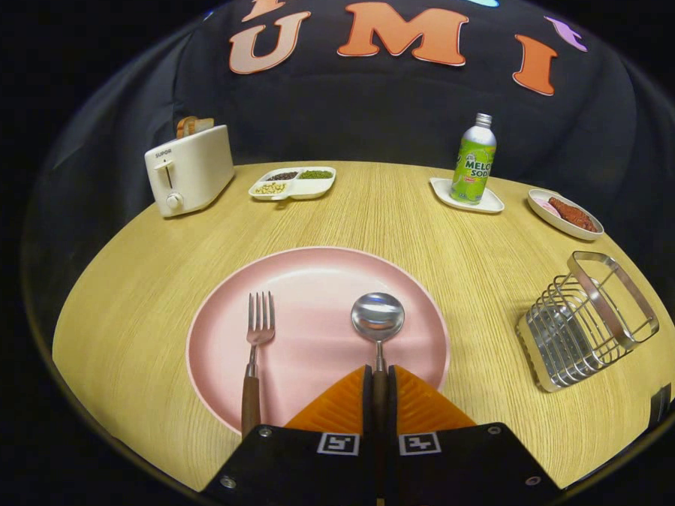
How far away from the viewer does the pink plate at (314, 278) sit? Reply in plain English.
The estimated depth of the pink plate at (314, 278) from the camera is 23.8 cm.

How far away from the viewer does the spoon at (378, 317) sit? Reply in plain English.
The estimated depth of the spoon at (378, 317) from the camera is 17.5 cm.

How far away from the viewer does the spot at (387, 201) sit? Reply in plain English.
The estimated depth of the spot at (387, 201) from the camera is 40.1 cm.

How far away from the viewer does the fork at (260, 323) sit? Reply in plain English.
The estimated depth of the fork at (260, 323) from the camera is 19.4 cm.

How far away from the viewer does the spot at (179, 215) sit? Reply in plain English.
The estimated depth of the spot at (179, 215) from the camera is 39.7 cm.

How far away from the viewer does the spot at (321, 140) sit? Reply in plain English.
The estimated depth of the spot at (321, 140) from the camera is 65.2 cm.

